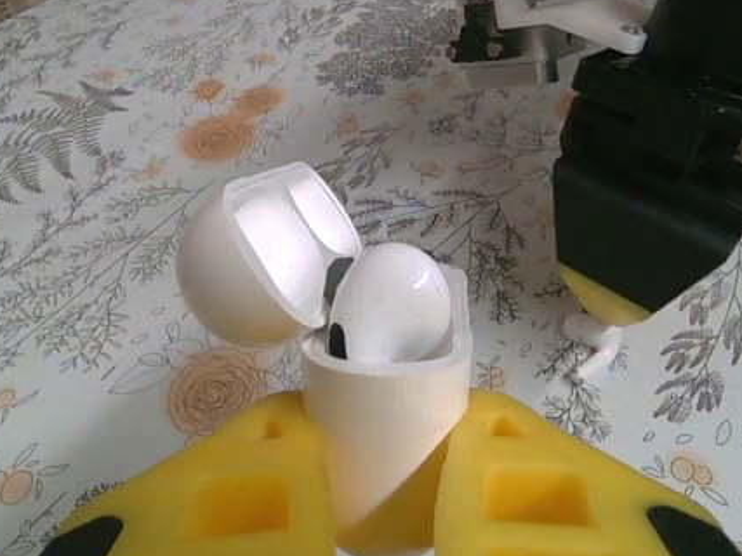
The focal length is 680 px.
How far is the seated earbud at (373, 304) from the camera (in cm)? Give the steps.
Physical size ≈ 1.5 cm
Edges: (332, 304), (450, 304)
Size in pixels = 450 − 332 = 118 px
Distance from the camera = focal length × physical size / size in pixels = 680 × 1.5 / 118 = 8.6 cm
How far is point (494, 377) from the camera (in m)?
0.268
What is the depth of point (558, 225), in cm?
23.0
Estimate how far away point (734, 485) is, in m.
0.230
